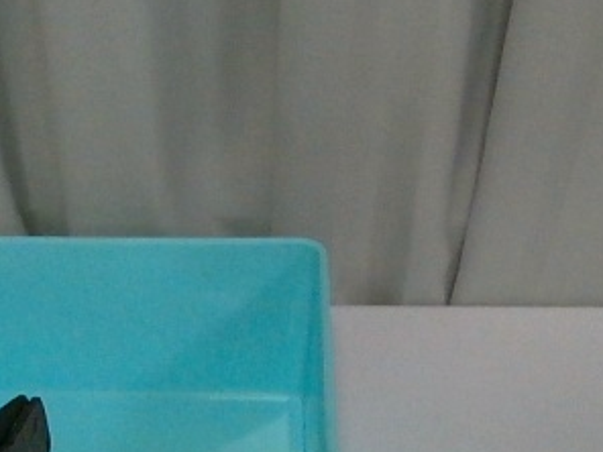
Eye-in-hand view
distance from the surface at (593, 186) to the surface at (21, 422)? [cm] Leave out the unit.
45.5
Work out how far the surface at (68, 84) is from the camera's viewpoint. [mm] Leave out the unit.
449
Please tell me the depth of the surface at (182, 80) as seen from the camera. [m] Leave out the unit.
0.453
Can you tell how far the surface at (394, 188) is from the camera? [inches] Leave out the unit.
19.3
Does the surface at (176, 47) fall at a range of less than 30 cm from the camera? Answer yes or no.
No
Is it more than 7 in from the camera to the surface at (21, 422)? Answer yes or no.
No
